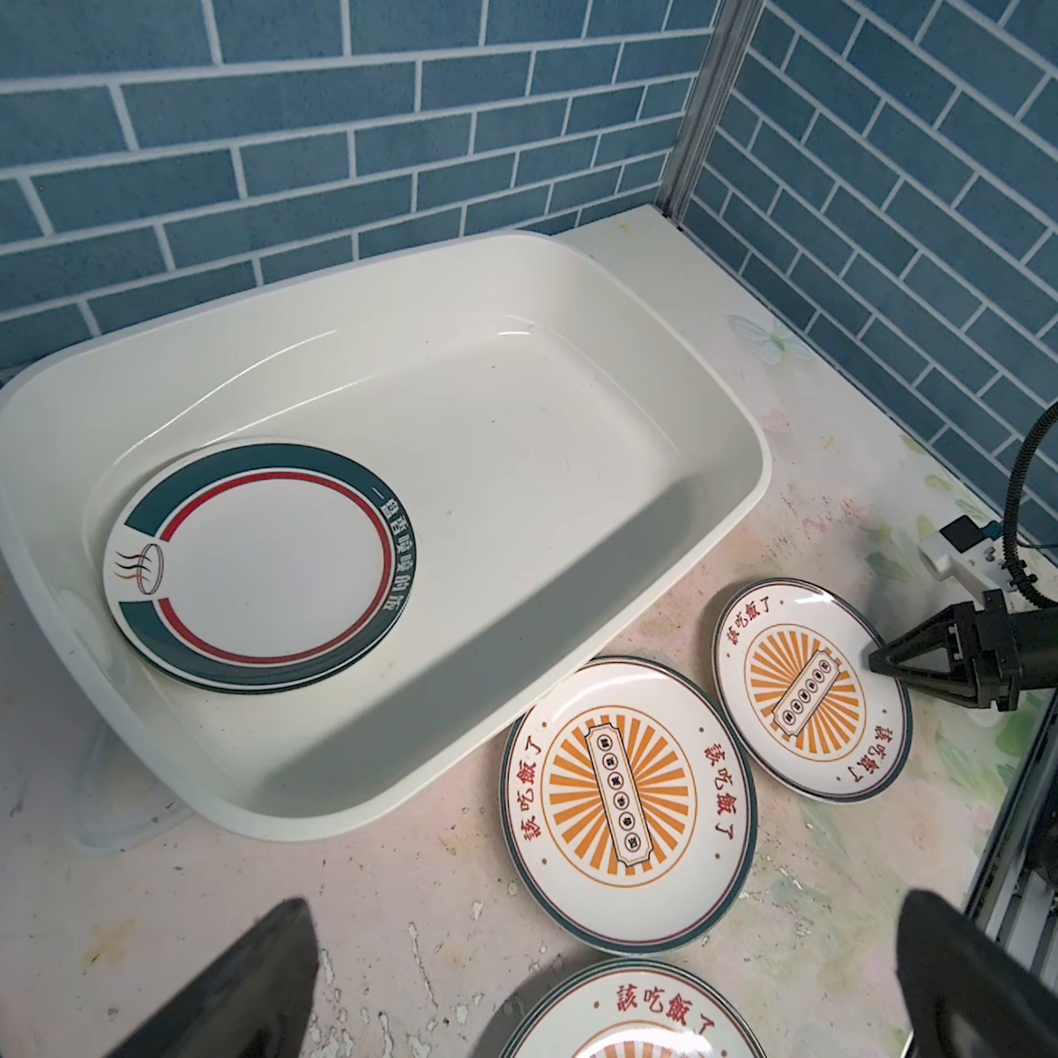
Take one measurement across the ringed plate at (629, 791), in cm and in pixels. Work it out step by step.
True span ≈ 17.4 cm
Edge pixels: (521, 873), (737, 744)
Apparent span = √((737 - 521)² + (873 - 744)²) = 252 px
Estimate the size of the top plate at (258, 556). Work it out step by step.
True span ≈ 16.9 cm
Edge pixels: (259, 442), (259, 692)
Apparent span = 692 - 442 = 250 px
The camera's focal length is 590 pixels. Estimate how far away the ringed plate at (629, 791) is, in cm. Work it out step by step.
Depth = focal length × true span / apparent span = 590 × 17.4 / 252 = 40.7 cm
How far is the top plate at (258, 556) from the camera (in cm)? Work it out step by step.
Depth = focal length × true span / apparent span = 590 × 16.9 / 250 = 39.9 cm
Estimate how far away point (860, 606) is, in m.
0.563
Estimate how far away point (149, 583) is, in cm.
36.5
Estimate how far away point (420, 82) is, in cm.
48.2
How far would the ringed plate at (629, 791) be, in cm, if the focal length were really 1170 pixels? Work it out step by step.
Depth = focal length × true span / apparent span = 1170 × 17.4 / 252 = 80.8 cm
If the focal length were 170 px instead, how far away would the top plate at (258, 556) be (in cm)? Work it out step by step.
Depth = focal length × true span / apparent span = 170 × 16.9 / 250 = 11.5 cm
